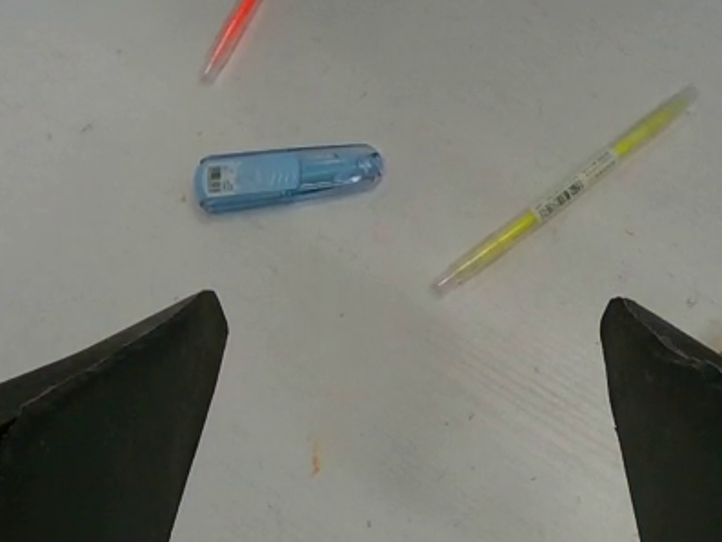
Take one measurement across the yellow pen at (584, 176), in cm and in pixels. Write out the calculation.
True size ≈ 15.6 cm
Endpoints: (437, 290), (695, 92)
Size in pixels = √((695 − 437)² + (290 − 92)²) = 325 px
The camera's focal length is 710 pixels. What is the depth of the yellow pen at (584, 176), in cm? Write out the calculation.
Distance = focal length × true size ÷ size in pixels = 710 × 15.6 ÷ 325 = 34.1 cm
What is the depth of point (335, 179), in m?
0.324
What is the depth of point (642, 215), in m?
0.321
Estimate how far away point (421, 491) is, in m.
0.286
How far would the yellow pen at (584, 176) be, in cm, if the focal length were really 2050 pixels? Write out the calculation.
Distance = focal length × true size ÷ size in pixels = 2050 × 15.6 ÷ 325 = 98.4 cm
